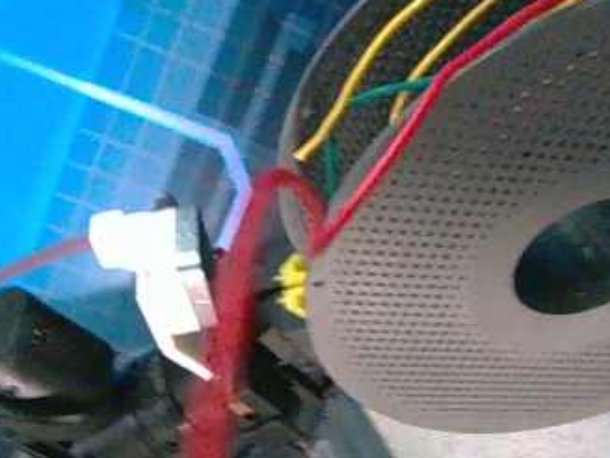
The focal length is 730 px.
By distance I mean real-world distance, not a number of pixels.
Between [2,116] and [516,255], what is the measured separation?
2.083 ft

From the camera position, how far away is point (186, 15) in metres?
0.755

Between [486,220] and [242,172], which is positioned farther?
[242,172]

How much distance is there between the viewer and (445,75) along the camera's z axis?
0.203 meters

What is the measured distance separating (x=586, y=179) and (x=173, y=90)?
0.602m

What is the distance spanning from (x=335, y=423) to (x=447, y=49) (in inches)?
27.73

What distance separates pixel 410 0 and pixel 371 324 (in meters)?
0.108

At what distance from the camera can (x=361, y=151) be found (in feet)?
0.801

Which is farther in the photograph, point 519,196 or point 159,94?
point 159,94

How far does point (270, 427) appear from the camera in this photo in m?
0.321

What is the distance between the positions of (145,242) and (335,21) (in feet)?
1.823

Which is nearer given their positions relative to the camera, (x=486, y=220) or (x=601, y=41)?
(x=601, y=41)

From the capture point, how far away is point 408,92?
23.6 centimetres

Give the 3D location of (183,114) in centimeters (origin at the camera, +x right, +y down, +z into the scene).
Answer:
(-13.2, -12.3, 77.9)

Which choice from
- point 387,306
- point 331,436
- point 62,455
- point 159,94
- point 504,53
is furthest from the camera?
point 331,436

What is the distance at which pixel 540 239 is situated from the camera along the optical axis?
26.3 cm

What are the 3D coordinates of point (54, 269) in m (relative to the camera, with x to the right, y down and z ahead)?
(-0.278, 0.044, 0.789)

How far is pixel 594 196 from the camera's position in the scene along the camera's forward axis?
0.234m

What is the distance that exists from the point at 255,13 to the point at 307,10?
5.6cm

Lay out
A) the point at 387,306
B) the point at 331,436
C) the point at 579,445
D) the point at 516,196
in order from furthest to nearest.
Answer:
the point at 331,436
the point at 579,445
the point at 387,306
the point at 516,196

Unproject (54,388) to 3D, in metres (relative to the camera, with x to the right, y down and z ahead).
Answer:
(-0.116, 0.074, 0.328)

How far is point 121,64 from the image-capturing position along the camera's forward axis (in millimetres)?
752

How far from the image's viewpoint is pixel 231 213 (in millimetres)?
820
